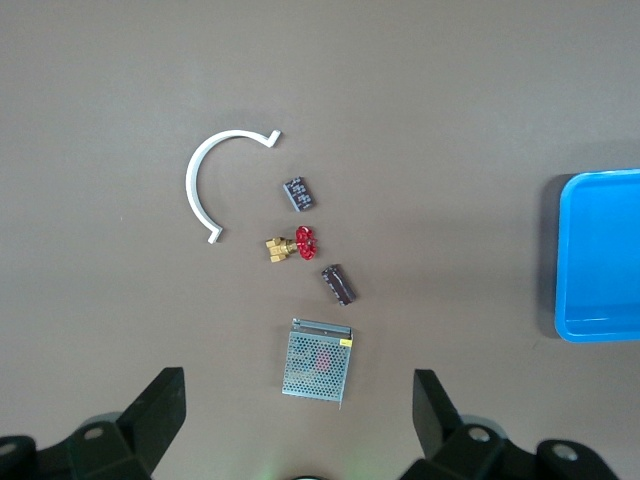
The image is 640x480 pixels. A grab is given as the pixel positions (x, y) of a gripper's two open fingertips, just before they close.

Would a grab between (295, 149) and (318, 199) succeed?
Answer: No

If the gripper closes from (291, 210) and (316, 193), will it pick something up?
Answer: Yes

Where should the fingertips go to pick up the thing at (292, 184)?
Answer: [[285, 200], [312, 187]]

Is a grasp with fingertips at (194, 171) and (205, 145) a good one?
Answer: No

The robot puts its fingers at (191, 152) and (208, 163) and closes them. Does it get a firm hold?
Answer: Yes

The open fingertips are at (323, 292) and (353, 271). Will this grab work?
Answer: Yes

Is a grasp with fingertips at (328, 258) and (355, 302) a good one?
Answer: Yes

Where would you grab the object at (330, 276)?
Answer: [[327, 289], [351, 275]]

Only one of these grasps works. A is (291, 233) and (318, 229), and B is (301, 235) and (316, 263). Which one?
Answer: A

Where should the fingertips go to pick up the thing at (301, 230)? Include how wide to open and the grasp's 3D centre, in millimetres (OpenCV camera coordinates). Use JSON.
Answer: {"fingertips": [[292, 243], [320, 238]], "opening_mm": 43, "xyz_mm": [-26, -5, 599]}

